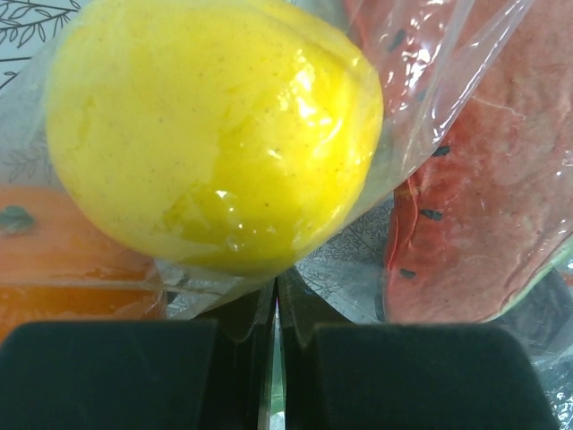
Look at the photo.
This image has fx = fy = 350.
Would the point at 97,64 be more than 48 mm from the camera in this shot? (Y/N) Y
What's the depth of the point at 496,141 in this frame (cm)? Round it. ~16 cm
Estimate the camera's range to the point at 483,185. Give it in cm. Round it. ~16 cm
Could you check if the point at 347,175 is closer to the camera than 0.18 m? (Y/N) Y
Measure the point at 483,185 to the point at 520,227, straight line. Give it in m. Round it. ~0.03 m
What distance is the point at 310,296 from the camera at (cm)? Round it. ~9 cm
